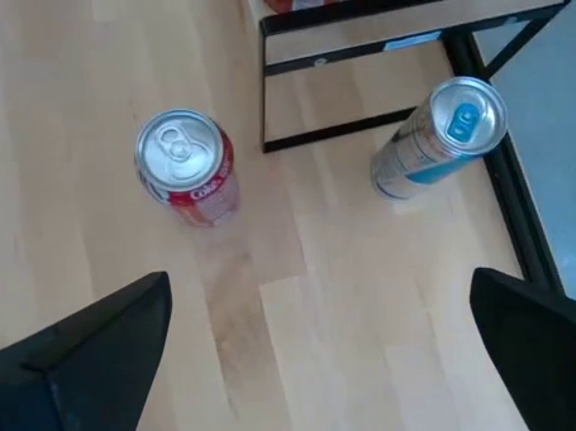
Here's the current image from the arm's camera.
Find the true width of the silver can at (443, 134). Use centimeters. 5.1 cm
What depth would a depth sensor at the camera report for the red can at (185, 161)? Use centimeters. 25.8 cm
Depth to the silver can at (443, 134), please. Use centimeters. 25.9 cm
